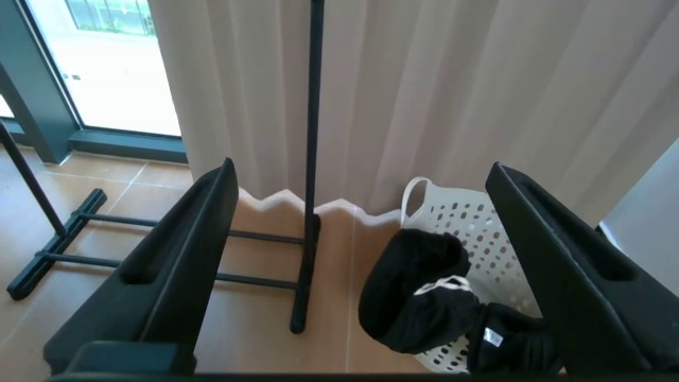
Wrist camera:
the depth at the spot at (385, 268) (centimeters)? I'd say 71.1 cm.
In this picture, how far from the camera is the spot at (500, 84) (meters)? About 0.918 m.
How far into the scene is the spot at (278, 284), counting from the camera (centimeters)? 102.6 cm from the camera.
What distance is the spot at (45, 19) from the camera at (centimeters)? 115.8 cm or so.
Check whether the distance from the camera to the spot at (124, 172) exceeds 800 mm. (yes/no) yes
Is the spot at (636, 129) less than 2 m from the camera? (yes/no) yes
